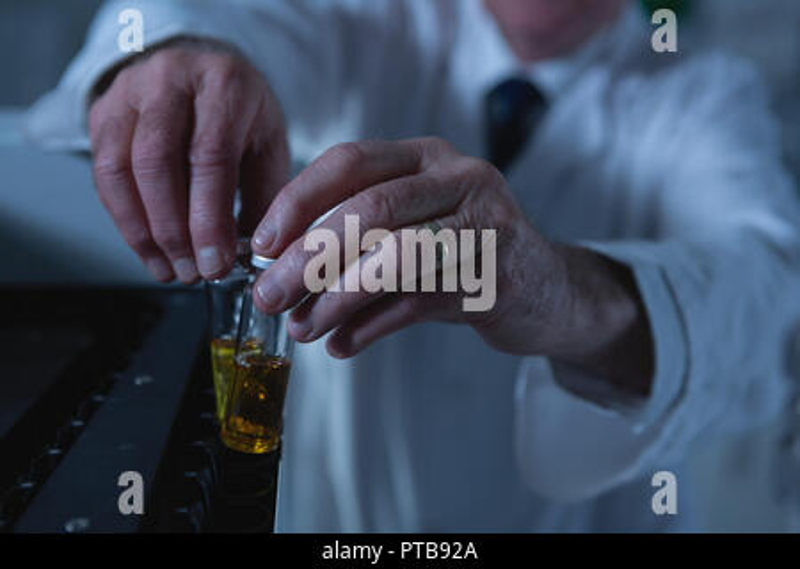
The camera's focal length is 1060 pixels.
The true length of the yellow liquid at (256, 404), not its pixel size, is 2.0 in.
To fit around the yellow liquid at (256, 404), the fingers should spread 1.0 in.
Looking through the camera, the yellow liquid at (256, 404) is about 21.2 in away.
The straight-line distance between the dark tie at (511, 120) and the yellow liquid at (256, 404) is 19.0 in.
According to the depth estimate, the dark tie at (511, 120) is 37.0 in from the camera.
